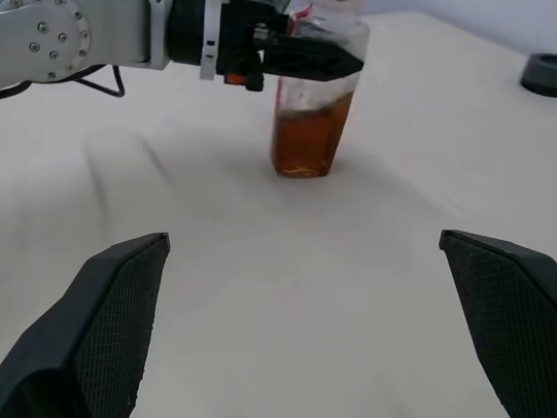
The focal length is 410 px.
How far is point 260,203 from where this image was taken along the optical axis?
31.3cm

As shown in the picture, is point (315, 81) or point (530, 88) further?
point (530, 88)

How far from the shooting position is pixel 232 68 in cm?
27.0

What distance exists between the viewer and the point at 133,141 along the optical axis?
37.3 cm

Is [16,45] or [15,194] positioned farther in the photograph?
[15,194]

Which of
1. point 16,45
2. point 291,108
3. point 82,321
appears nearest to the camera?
point 82,321

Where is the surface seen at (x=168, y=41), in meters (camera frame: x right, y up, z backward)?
(-0.071, 0.109, -0.259)

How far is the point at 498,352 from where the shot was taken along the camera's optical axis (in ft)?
0.262

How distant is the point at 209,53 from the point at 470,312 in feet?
0.741

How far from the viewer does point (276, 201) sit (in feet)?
1.033

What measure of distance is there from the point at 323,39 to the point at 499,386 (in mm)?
241

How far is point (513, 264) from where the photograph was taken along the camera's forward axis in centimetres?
7.7

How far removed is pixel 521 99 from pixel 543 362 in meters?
0.466

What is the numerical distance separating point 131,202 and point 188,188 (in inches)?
1.81

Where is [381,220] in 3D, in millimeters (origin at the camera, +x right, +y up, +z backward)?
(75, -9, -300)

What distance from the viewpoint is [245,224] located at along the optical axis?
29.5 cm

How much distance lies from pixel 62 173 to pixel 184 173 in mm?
107

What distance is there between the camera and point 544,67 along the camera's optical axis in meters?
0.469

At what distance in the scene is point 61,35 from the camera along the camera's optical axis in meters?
0.224

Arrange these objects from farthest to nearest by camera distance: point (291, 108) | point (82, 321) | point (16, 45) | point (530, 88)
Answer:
1. point (530, 88)
2. point (291, 108)
3. point (16, 45)
4. point (82, 321)

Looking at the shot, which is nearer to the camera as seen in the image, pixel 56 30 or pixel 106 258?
pixel 106 258

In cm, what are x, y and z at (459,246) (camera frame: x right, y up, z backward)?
(4.3, -0.9, -9.7)

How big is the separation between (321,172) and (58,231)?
0.207 m
